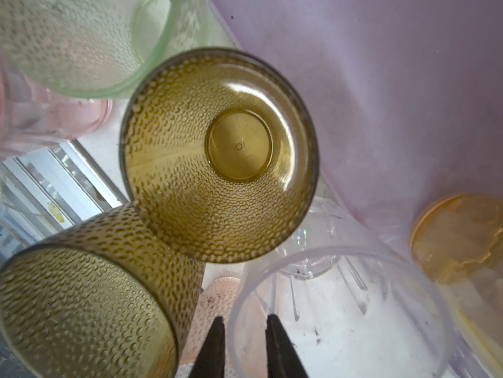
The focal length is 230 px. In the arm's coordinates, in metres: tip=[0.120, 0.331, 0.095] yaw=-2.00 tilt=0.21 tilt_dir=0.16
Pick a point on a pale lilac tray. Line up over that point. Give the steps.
Pale lilac tray: at (435, 85)
Going straight down, the gripper lands at: (252, 237)
Error right in the picture: about 0.104 m
Error up in the picture: about 0.097 m
Picture right, in the arm's axes = (cos(yaw), sin(yaw)) = (cos(-2.00), sin(-2.00)) = (-0.416, -0.909)
Picture up, in the arm's axes = (-sin(yaw), cos(yaw)) = (0.909, -0.416)
Move = error right * picture right + error up * picture up = 0.104 * (-0.416, -0.909) + 0.097 * (0.909, -0.416) = (0.045, -0.135) m
Target = tip + move = (0.120, 0.331) + (0.045, -0.135) = (0.165, 0.196) m
Distance to move = sqrt(0.045^2 + (-0.135)^2) = 0.142 m
Already lined up (within 0.02 m)? 0.142 >= 0.02, so no
